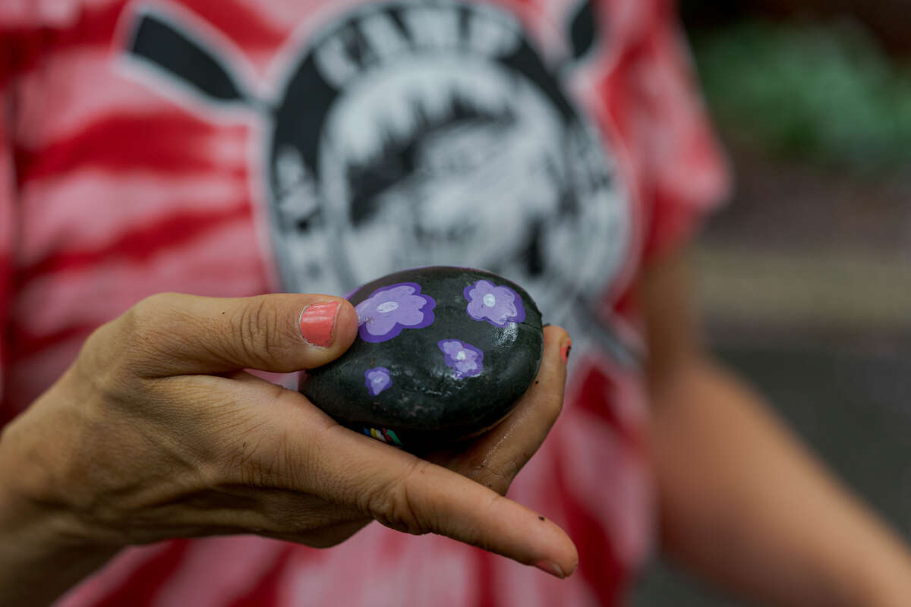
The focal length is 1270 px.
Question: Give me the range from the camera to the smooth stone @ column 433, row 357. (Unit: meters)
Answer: 0.335

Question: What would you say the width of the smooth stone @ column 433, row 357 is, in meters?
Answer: 0.064

